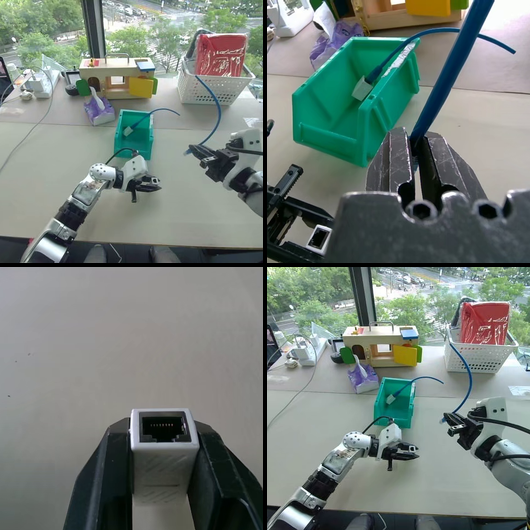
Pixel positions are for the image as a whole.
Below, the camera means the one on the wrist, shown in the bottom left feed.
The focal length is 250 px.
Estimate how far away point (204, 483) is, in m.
0.068
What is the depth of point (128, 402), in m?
0.131
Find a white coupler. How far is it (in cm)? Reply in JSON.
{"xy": [161, 454], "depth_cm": 7.3}
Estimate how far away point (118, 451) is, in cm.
6.9
